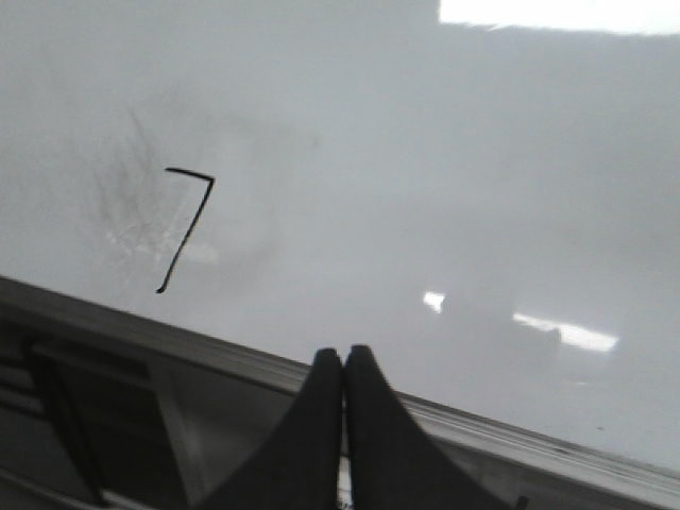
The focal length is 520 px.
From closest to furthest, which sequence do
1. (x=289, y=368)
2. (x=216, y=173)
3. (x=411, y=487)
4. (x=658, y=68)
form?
1. (x=411, y=487)
2. (x=658, y=68)
3. (x=289, y=368)
4. (x=216, y=173)

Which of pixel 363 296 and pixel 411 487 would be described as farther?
pixel 363 296

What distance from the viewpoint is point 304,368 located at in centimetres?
31.6

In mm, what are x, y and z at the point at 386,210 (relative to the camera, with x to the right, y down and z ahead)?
(25, -20, 306)

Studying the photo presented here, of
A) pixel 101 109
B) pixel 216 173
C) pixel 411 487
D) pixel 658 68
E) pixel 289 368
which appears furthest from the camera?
pixel 101 109

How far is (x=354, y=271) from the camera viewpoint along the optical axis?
1.018ft

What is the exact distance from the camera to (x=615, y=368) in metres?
0.27

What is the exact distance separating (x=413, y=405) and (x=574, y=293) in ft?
0.35

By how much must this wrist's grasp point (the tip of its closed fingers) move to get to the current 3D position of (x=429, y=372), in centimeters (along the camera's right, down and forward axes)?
(4.8, 4.1, 17.8)

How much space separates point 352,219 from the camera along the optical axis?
312 mm

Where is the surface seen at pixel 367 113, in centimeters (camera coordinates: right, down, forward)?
(1.4, -7.8, 31.1)

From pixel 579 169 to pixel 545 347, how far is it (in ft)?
0.32

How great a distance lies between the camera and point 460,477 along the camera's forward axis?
0.07 metres

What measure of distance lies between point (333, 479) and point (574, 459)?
25.1 cm

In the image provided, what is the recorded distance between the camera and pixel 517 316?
284 millimetres

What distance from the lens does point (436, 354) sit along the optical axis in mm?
295

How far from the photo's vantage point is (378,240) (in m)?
0.31

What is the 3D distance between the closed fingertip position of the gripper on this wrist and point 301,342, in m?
0.20

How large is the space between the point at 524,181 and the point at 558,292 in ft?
0.21

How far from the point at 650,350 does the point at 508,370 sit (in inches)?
2.77

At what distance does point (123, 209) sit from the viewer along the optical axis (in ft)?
1.17

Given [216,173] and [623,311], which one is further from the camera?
[216,173]

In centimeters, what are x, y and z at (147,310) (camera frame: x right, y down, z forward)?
(-13.1, 4.4, 34.7)

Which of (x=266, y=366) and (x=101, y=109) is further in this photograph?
(x=101, y=109)

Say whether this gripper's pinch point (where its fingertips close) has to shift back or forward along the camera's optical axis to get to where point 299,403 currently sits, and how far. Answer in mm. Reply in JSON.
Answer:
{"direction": "back", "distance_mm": 29}

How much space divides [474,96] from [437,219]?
0.236 feet

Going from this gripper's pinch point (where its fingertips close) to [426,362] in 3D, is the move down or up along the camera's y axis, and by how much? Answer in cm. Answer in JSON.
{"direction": "down", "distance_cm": 3.6}
